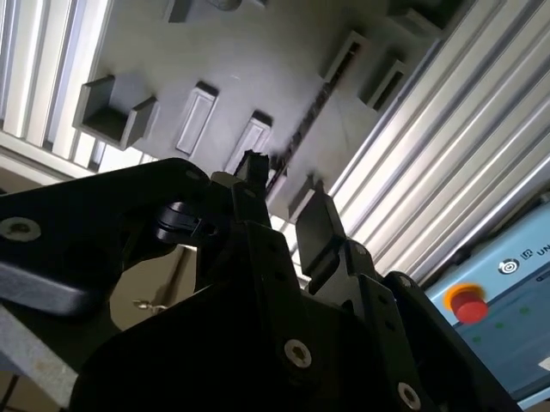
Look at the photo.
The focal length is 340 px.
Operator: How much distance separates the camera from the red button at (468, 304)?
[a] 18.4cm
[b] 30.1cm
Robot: b
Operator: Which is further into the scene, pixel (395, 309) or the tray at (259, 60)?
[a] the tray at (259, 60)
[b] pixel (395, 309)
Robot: a
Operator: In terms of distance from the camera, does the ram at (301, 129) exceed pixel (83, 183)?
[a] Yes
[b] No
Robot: a
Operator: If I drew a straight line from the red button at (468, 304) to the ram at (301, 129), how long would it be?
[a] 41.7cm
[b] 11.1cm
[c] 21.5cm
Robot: c
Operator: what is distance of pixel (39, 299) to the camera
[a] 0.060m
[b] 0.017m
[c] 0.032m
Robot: a
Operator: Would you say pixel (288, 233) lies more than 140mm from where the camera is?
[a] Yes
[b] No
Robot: a
